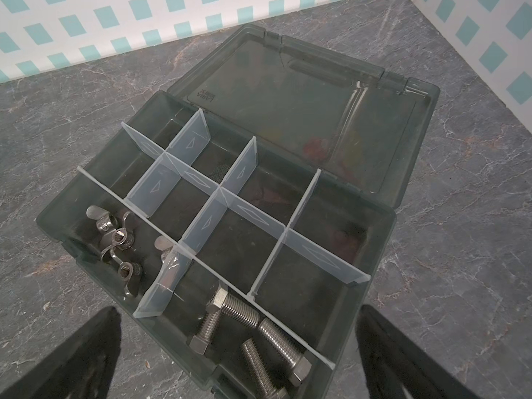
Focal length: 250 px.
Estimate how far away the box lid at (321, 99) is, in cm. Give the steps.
Actual size ≈ 30.5 cm
Endpoints: (218, 46), (418, 149)
Size in pixels = √((418 − 218)² + (149 − 46)²) = 225 px
Distance from the camera = focal length × actual size / size in pixels = 250 × 30.5 / 225 = 33.9 cm
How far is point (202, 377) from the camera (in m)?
0.18
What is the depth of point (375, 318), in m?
0.08
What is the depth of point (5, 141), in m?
0.37
